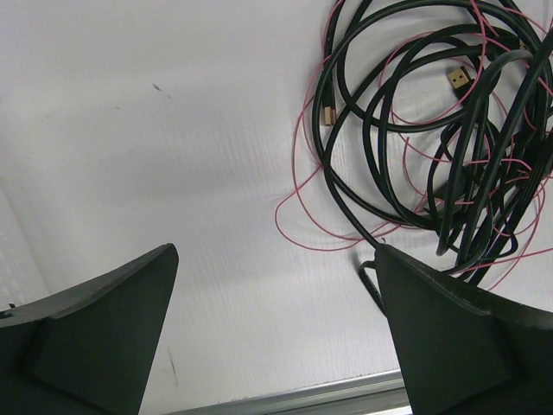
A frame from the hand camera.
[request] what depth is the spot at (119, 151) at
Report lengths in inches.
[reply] Roughly 10.1 inches
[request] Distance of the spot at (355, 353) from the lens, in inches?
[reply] Roughly 11.6 inches
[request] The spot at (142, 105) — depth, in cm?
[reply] Roughly 24.8 centimetres
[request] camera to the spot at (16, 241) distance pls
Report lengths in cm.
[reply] Roughly 26.5 centimetres
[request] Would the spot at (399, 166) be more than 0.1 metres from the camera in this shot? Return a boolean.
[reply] True
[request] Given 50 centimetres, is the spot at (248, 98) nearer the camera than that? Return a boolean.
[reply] True
